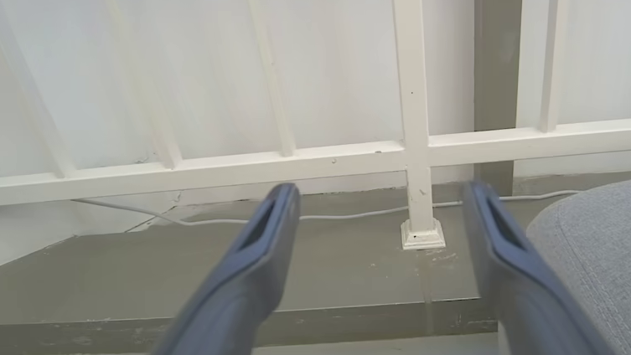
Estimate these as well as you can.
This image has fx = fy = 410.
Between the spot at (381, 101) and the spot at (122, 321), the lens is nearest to the spot at (122, 321).
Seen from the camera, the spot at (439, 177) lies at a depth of 907 mm.
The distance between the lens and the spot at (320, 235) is 782 mm.
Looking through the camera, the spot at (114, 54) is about 872 mm away.
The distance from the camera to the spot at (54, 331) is 711 mm.
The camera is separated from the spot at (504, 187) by 823 mm.
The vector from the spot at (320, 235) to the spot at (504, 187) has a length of 399 mm.
